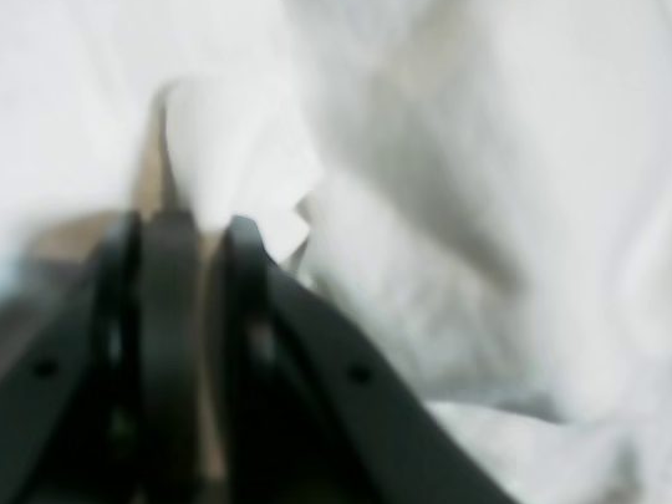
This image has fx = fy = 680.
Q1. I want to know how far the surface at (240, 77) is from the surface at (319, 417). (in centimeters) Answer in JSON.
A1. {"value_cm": 6.7}

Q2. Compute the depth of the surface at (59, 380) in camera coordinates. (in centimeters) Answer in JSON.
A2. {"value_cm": 7.6}

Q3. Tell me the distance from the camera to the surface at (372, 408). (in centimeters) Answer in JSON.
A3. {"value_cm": 7.8}

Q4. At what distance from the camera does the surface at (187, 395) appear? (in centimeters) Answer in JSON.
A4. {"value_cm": 8.8}

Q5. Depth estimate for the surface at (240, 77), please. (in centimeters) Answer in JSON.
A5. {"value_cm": 12.1}

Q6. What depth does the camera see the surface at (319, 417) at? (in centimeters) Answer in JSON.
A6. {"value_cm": 7.8}

